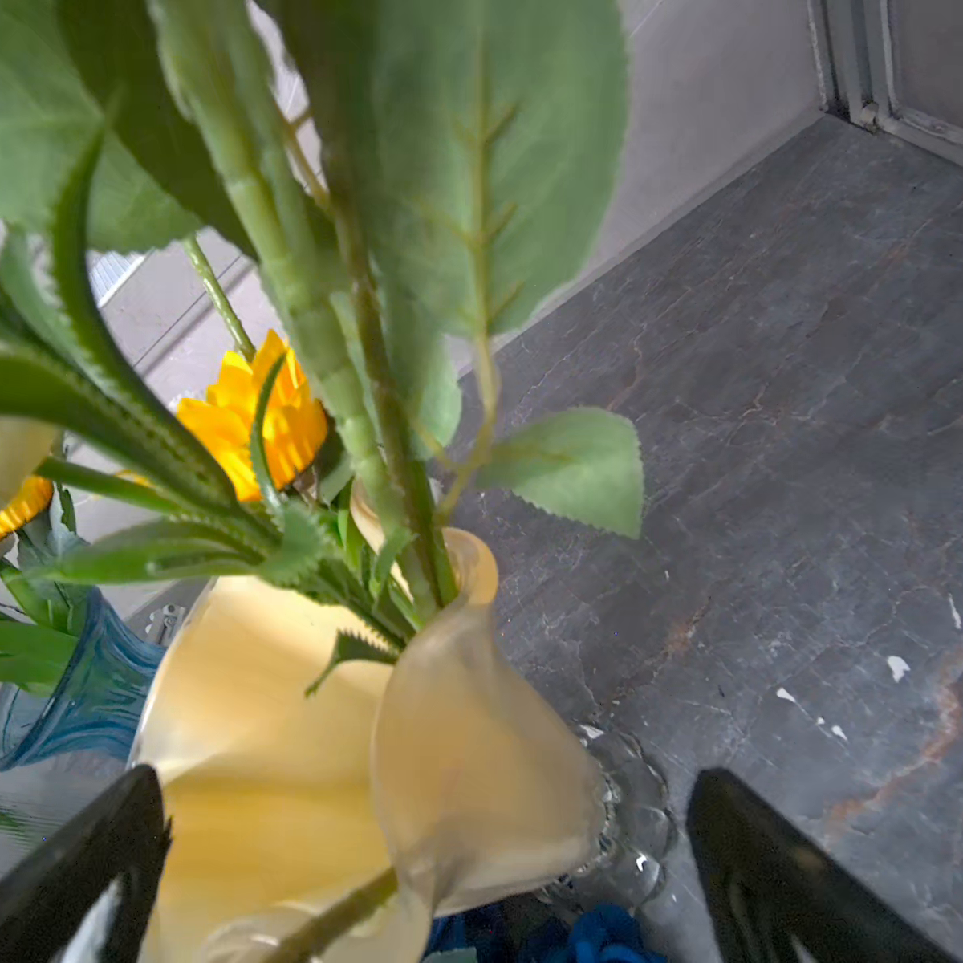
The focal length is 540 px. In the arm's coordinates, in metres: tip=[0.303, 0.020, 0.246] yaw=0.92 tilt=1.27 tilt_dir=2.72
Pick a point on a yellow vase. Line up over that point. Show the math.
Yellow vase: pixel (424, 770)
Spot straight below the gripper: (760, 920)
Gap right in the picture ≈ -0.022 m
Gap up in the picture ≈ 0.012 m
Picture right, in the arm's axes = (cos(yaw), sin(yaw)) = (cos(0.92), sin(0.92)) = (0.606, 0.796)
Picture up, in the arm's axes = (-sin(yaw), cos(yaw)) = (-0.796, 0.606)
Move = gap right × picture right + gap up × picture up = -0.022 × (0.606, 0.796) + 0.012 × (-0.796, 0.606) = (-0.023, -0.010) m
New position = tip + move = (0.303, 0.020) + (-0.023, -0.010) = (0.280, 0.010) m
Length of the move = √((-0.023)² + (-0.010)²) = 0.025 m
Lined up before moving (within 0.02 m)? 0.025 ≥ 0.02, so no
